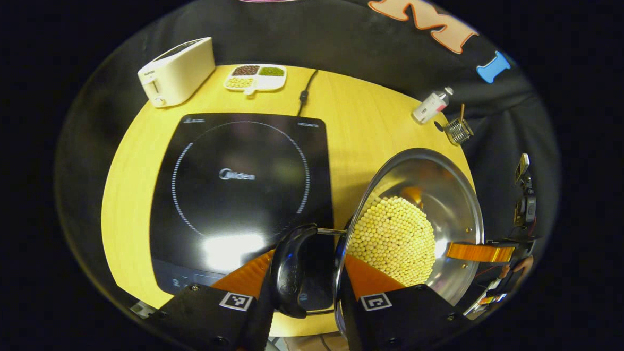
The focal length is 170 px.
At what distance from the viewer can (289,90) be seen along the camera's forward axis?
0.387 meters

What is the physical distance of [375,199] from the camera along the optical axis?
191 mm

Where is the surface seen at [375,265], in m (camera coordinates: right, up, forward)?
(0.074, -0.116, 0.159)

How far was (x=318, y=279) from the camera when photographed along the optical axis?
17.9 cm

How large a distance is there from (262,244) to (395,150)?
367 mm

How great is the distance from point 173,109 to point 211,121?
184mm

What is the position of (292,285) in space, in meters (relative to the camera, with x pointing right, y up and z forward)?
(-0.012, -0.079, 0.086)

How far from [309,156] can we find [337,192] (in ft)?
0.291

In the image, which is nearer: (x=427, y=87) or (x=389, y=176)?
(x=389, y=176)

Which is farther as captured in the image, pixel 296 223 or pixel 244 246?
pixel 296 223

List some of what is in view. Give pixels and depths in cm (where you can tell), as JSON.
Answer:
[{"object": "white toaster", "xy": [177, 70]}, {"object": "pot", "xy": [419, 211], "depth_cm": 20.5}, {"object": "black cloth wall", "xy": [339, 36]}, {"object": "black cord", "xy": [305, 92]}, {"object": "wire basket", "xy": [459, 130]}, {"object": "side handle", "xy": [291, 270], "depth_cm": 9.2}]

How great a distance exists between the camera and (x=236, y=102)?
334 millimetres

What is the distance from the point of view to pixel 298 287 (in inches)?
3.47

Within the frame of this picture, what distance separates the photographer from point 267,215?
0.208 metres

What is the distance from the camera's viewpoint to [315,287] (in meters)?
0.173

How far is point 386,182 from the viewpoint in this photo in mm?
181

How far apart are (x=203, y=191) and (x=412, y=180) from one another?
0.277 metres

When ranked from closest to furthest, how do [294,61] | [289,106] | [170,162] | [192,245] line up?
[192,245] < [170,162] < [289,106] < [294,61]
